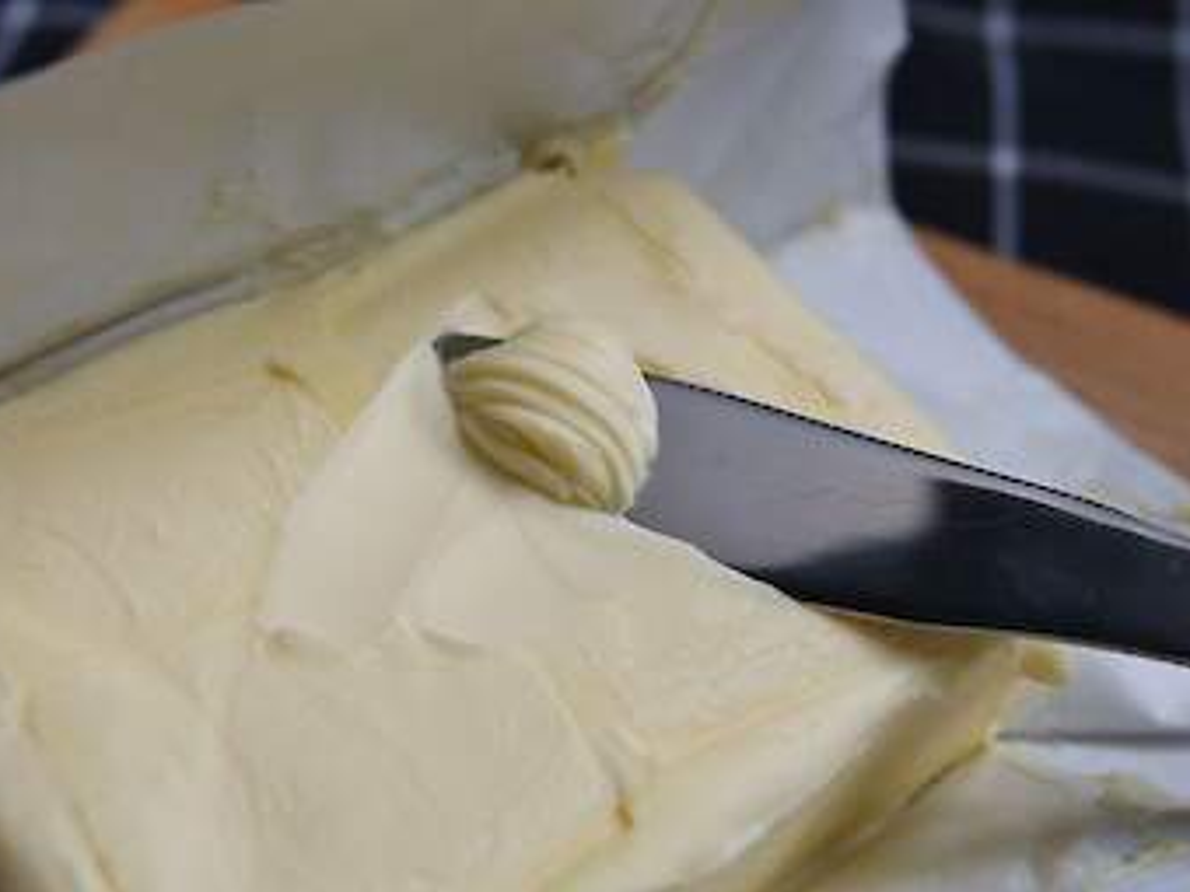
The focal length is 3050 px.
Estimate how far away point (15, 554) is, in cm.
32.4
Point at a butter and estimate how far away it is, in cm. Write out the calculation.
Position in the image: (561, 414)
Edges: (463, 358), (649, 463)
Span in the image = sqrt((649 - 463)**2 + (463 - 358)**2) = 214 px
True span ~ 2.3 cm
Depth = focal length * true span / span in the image = 3050 * 2.3 / 214 = 32.8 cm
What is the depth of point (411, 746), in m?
0.314
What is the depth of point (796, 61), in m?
0.400
